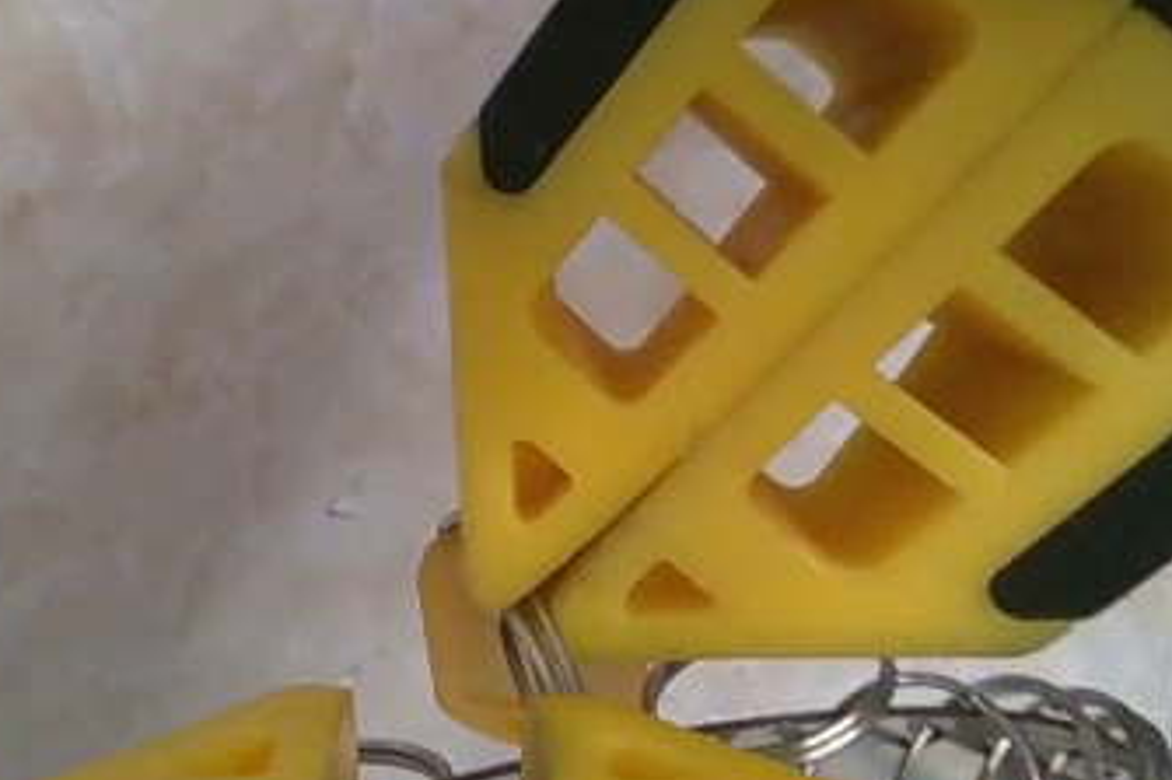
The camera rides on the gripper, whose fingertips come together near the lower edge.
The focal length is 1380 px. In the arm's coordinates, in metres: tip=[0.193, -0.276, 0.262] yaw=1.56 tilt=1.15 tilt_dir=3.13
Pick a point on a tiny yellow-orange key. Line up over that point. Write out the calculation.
Tiny yellow-orange key: at (460, 624)
Where the gripper would land: below the image
Offset right in the image ≈ 0.002 m
Offset up in the image ≈ 0.014 m
Image right, in the arm's axes = (cos(yaw), sin(yaw)) = (cos(1.56), sin(1.56)) = (0.011, 1.000)
Image up, in the arm's axes = (-sin(yaw), cos(yaw)) = (-1.000, 0.011)
Move = offset right · image right + offset up · image up = 0.002 · (0.011, 1.000) + 0.014 · (-1.000, 0.011) = (-0.014, 0.002) m
Target = tip + move = (0.193, -0.276) + (-0.014, 0.002) = (0.179, -0.274) m
Distance to move = √((-0.014)² + 0.002²) = 0.014 m
Lined up to begin with (within 0.02 m)? 0.014 < 0.02, so yes
